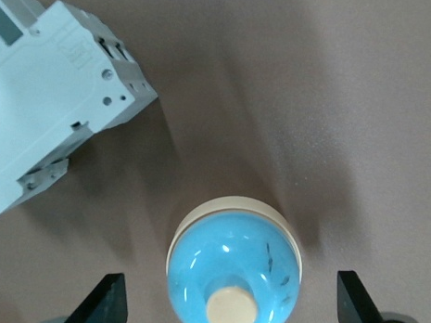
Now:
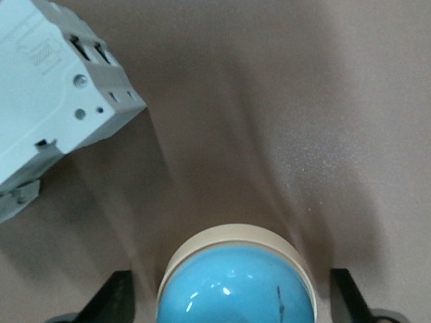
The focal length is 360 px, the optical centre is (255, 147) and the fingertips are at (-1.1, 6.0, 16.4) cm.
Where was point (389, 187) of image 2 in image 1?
[364, 164]
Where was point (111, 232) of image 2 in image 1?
[128, 203]
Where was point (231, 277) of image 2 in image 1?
[229, 237]
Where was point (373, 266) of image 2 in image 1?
[352, 233]
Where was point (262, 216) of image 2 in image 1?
[256, 189]
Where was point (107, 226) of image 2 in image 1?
[124, 198]
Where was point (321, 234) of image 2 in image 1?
[306, 204]
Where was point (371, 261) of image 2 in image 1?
[349, 228]
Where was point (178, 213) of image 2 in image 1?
[185, 187]
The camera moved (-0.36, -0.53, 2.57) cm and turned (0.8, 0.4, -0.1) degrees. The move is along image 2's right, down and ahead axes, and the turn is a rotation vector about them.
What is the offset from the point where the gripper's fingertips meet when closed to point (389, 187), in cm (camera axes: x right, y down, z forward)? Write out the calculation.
Match in image 1: (364, 164)
Lens distortion: small
With the camera's turn undone = (364, 164) rotated by (-0.8, -0.4, 0.1) degrees = (361, 169)
Parallax in x = 361 - 389 = -28 px
Pixels from centre = 361 - 255 = 106 px
Depth = (focal length * move right - pixels from centre * move ahead) / parallax = (360 * (-0.36) - 106 * 2.57) / (-28) = (-129.6 - 272.42) / (-28) = -402.02 / (-28) = 14.4 cm
Right of the camera = (x - centre x) * depth / focal length = (389 - 255) * 14.4 / 360 = 5.4 cm
Down from the camera = (y - centre y) * depth / focal length = (187 - 147) * 14.4 / 360 = 1.6 cm
From the fingertips = (right, down, depth) - fingertips = (5.4, 1.6, 14.4) - (-1.1, 6.0, 16.4) = (6.5, -4.4, -2.0) cm
Is that point where the fingertips would close? no
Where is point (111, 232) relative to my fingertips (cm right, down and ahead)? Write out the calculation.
Match in image 1: (128, 203)
Lens distortion: small
With the camera's turn undone = (128, 203) rotated by (-0.8, -0.4, 0.1) degrees = (125, 208)
Parallax in y = 208 - 232 = -24 px
Pixels from centre = 208 - 147 = 61 px
Depth = (focal length * move down - pixels from centre * move ahead) / parallax = (360 * (-0.53) - 61 * 2.57) / (-24) = (-190.8 - 156.77) / (-24) = -347.57 / (-24) = 14.5 cm
Right of the camera = (x - centre x) * depth / focal length = (111 - 255) * 14.5 / 360 = -5.8 cm
Down from the camera = (y - centre y) * depth / focal length = (232 - 147) * 14.5 / 360 = 3.4 cm
From the fingertips = (right, down, depth) - fingertips = (-5.8, 3.4, 14.5) - (-1.1, 6.0, 16.4) = (-4.7, -2.6, -1.9) cm
Is that point where the fingertips would close? no
